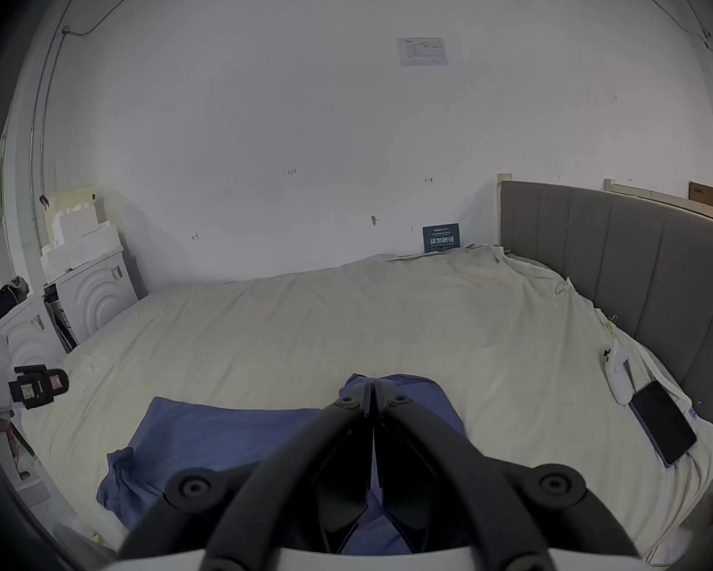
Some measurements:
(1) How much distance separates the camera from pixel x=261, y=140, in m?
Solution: 1.008 meters
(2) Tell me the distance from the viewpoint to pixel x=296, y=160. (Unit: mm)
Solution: 1041 millimeters
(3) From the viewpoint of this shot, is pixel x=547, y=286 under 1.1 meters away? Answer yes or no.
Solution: yes
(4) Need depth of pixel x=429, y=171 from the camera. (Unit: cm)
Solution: 102.7 centimeters
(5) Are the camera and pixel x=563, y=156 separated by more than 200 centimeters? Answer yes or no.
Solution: no
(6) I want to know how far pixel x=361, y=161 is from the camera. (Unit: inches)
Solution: 40.6 inches
